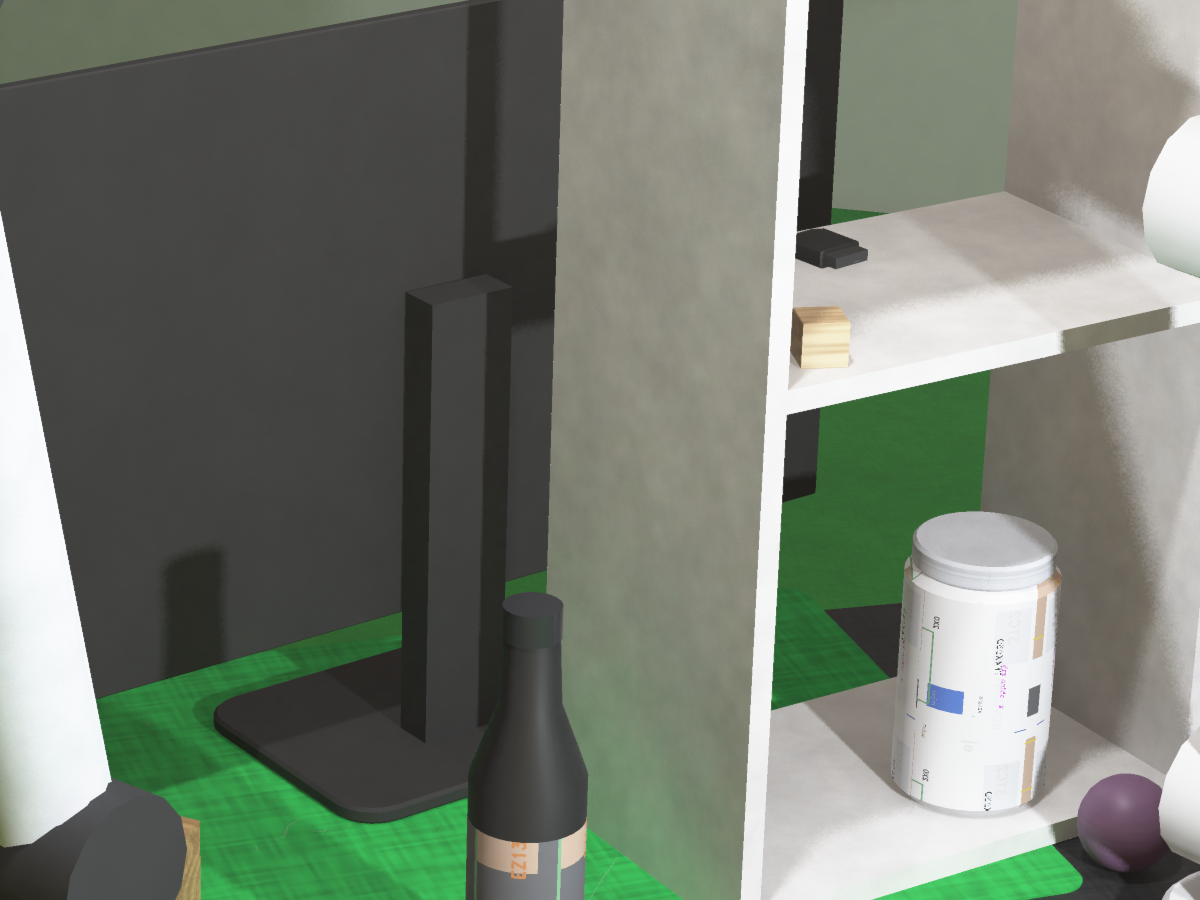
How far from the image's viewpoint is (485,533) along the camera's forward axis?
2.248 meters

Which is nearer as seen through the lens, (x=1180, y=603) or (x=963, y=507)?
(x=1180, y=603)

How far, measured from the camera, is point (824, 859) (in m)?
2.151

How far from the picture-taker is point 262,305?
83.82 inches

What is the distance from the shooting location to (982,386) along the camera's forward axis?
490.7cm

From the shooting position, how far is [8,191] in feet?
6.577

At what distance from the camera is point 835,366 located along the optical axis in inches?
79.13

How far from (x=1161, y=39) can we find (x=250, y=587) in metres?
0.585

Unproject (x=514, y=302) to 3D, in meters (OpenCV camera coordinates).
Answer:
(-0.049, -0.084, 2.240)

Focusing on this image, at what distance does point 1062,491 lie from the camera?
2.289 m

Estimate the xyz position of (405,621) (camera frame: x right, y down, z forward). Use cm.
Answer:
(-11.2, 9.9, 226.1)

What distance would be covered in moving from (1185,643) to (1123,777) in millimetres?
99

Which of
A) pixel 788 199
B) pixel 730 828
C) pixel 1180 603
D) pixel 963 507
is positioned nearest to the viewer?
pixel 788 199

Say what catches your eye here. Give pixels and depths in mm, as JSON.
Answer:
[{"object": "bottle", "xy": [528, 770], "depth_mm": 1936}, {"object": "block", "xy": [820, 337], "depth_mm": 2002}]

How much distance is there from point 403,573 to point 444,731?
0.324 feet

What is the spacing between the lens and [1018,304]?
2.106 metres

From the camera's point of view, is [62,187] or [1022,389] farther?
[1022,389]

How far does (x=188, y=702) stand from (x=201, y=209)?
1.231 feet
